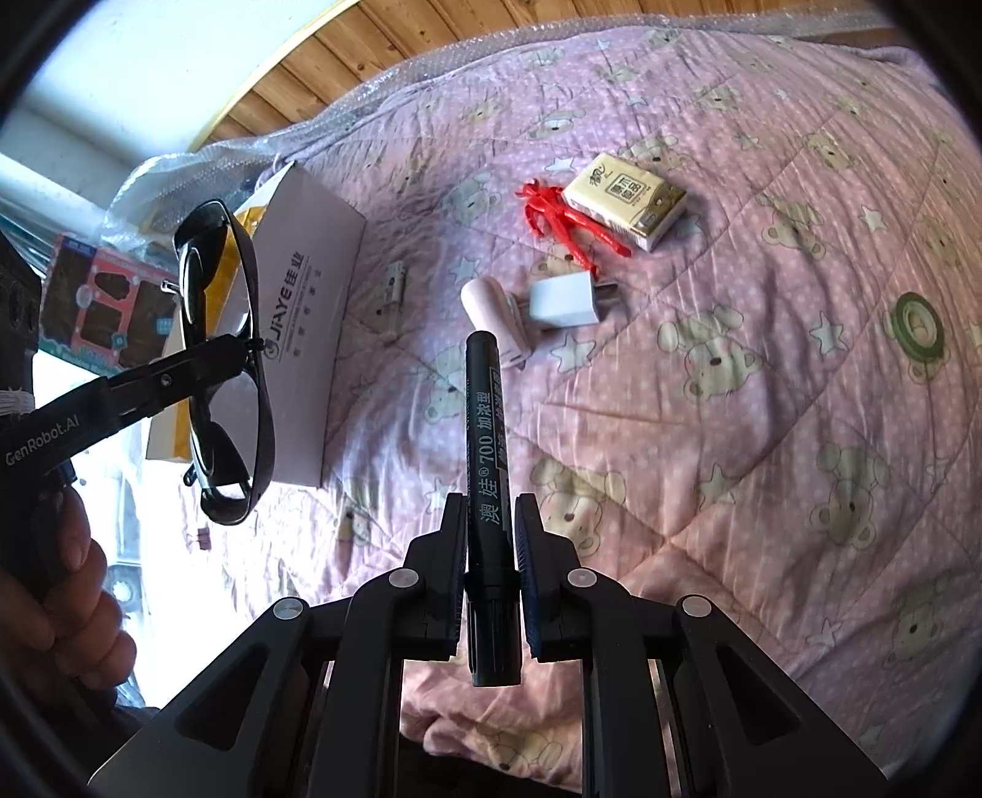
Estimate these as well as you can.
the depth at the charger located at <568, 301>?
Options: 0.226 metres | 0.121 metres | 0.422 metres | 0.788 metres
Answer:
0.226 metres
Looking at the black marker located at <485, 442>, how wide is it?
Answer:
0.013 metres.
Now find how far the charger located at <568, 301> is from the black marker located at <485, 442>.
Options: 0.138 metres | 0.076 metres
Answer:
0.138 metres
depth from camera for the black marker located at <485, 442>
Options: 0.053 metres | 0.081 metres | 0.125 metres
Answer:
0.125 metres
